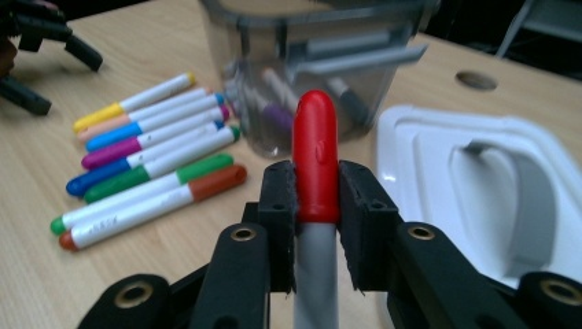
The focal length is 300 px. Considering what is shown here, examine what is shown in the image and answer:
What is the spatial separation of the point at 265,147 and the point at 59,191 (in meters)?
0.17

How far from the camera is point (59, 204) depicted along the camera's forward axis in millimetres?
230

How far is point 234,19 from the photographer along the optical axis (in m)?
0.16

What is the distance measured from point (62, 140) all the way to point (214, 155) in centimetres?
15.8

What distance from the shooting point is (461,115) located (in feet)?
1.01

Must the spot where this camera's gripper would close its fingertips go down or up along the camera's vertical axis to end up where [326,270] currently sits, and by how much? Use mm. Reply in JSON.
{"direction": "down", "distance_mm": 25}

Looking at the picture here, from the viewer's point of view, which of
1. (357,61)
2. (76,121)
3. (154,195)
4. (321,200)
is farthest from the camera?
(76,121)

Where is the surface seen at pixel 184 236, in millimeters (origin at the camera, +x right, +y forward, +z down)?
(-76, 214, 52)

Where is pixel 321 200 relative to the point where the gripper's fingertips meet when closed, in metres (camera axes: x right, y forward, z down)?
(0.001, -0.020, 0.005)

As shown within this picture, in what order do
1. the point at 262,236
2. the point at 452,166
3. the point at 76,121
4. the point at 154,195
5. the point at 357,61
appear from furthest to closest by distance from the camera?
1. the point at 76,121
2. the point at 452,166
3. the point at 154,195
4. the point at 357,61
5. the point at 262,236

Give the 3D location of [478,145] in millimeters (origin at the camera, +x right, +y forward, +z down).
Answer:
(166, 262, -16)

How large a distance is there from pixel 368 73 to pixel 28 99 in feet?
1.04

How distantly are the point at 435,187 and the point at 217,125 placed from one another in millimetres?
198

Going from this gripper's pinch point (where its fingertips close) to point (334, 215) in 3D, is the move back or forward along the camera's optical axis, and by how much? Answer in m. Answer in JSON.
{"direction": "back", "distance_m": 0.021}

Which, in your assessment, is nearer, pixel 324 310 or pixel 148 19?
pixel 324 310

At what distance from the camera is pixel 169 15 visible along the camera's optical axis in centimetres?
50.3

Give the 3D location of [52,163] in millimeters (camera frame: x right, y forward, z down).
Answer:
(-209, 260, -1)

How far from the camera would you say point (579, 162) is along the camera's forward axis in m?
0.28

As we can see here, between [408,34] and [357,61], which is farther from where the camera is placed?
[408,34]

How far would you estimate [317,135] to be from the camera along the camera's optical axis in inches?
4.16

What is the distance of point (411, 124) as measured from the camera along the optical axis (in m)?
0.30

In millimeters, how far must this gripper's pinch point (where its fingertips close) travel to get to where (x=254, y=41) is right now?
99

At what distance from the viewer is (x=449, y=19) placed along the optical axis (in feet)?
5.21

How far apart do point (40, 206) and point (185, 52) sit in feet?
0.87

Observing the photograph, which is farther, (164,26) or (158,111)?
(164,26)

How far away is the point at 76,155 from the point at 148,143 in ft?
0.23

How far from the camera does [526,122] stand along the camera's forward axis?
0.974 ft
